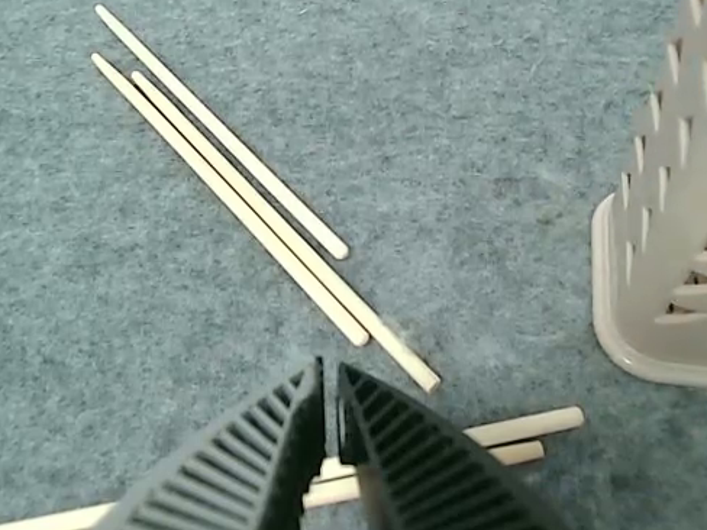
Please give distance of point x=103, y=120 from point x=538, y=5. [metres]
approx 0.185m

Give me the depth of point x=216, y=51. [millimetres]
It's roughly 278mm from the lens.

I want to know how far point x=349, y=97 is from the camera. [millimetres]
254mm.

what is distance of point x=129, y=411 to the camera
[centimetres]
19.2cm, roughly.

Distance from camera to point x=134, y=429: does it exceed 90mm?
yes

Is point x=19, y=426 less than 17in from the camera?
yes

